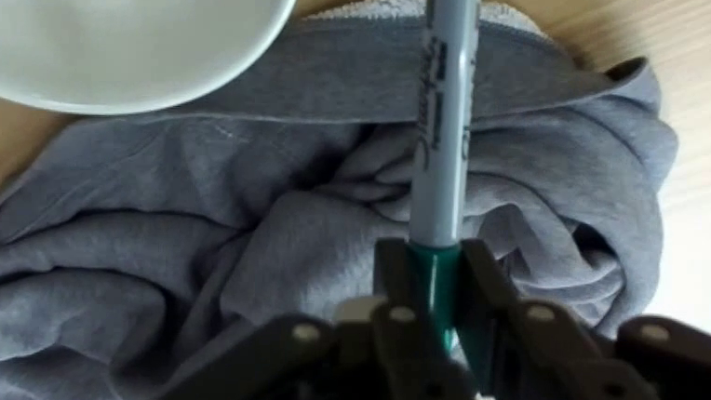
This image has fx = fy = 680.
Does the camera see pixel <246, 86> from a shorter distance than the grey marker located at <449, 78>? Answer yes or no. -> No.
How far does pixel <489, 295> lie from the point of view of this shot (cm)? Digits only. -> 14.2
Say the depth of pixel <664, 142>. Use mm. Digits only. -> 301
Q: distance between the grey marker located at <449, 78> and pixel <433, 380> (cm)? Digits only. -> 6.9
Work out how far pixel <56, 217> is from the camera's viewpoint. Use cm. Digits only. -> 35.1
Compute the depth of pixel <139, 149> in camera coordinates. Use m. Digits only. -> 0.320
